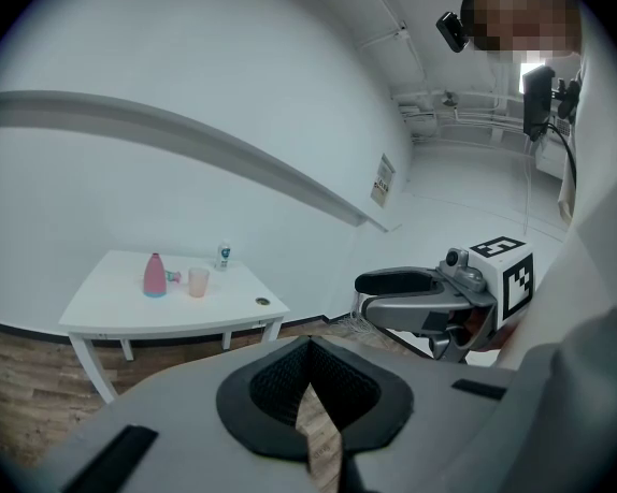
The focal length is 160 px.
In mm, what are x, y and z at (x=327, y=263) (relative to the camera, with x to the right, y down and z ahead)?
(213, 194, 1819)

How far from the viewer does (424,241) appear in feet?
6.514

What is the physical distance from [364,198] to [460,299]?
1.712m

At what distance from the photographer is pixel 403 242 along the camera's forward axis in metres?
2.187

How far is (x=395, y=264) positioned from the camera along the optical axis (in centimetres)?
221.9

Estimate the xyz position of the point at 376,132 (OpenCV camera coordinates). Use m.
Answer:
(0.724, -1.240, 1.494)

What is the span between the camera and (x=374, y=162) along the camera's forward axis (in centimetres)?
161.2

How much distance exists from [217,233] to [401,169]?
8.070 feet

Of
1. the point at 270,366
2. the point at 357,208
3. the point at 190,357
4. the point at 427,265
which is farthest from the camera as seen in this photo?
the point at 427,265

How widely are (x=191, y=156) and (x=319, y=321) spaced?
7.029 feet

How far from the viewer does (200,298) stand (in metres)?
0.553

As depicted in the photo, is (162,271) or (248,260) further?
(248,260)

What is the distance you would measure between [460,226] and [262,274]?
2452mm

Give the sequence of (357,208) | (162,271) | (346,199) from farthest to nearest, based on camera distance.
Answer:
(357,208)
(346,199)
(162,271)

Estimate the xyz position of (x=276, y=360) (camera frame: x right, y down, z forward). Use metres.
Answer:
(-0.017, 0.061, 0.074)

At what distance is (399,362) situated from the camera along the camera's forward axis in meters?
0.062

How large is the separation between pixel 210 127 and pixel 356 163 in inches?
48.35

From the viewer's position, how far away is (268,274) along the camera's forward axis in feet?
4.389

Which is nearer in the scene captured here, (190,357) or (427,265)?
(190,357)

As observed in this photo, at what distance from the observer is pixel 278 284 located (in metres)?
1.446

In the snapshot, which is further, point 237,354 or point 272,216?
point 272,216

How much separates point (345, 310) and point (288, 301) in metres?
1.148

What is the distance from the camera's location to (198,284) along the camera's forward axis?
53.6 centimetres
